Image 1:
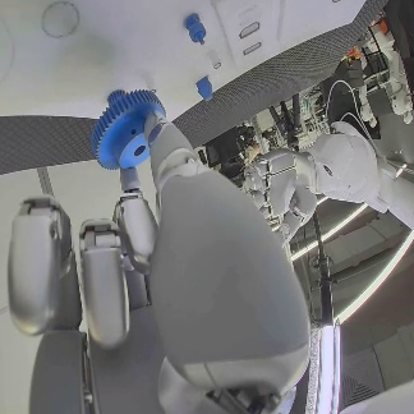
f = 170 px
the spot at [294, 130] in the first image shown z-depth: 69.2 centimeters
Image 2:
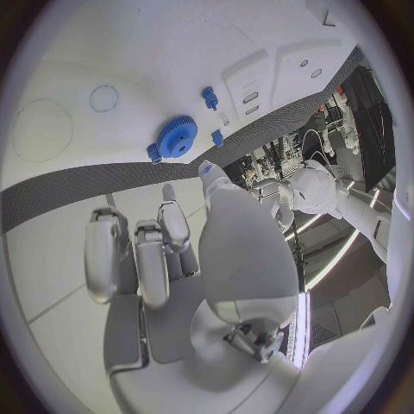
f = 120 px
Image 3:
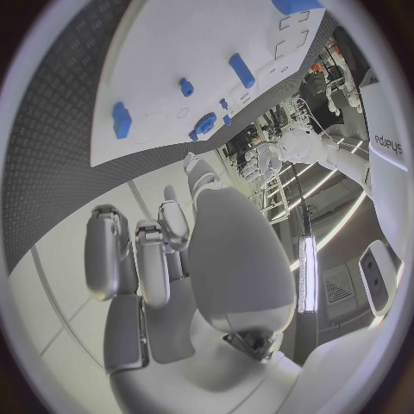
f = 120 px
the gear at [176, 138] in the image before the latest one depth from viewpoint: 14.0 centimeters
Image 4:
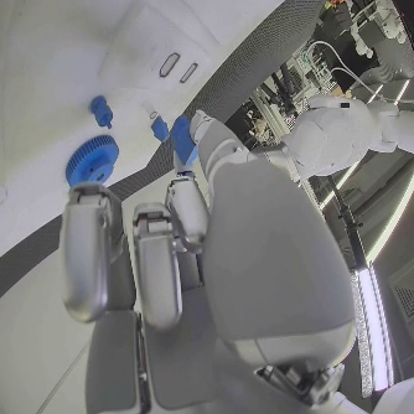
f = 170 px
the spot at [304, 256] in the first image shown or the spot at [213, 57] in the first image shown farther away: the spot at [304, 256] in the first image shown
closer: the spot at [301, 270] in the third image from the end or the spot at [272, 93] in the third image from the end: the spot at [272, 93] in the third image from the end
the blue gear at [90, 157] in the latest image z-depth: 13.9 centimeters
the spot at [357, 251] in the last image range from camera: 48.2 centimeters
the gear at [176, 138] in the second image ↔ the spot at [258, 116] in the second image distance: 18.6 centimeters
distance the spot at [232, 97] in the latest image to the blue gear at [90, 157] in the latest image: 37.7 centimeters
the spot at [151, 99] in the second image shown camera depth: 8.6 centimeters
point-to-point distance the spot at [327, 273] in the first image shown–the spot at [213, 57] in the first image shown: 76.5 centimeters
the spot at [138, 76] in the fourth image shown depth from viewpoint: 11.5 centimeters
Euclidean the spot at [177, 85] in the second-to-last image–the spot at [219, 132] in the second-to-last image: 39.0 centimeters
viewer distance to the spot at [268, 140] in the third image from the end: 45.9 centimeters
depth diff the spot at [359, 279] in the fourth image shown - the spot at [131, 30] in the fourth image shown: 36.8 centimeters
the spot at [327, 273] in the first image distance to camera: 62.5 centimeters
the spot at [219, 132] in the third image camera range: 46.4 centimeters
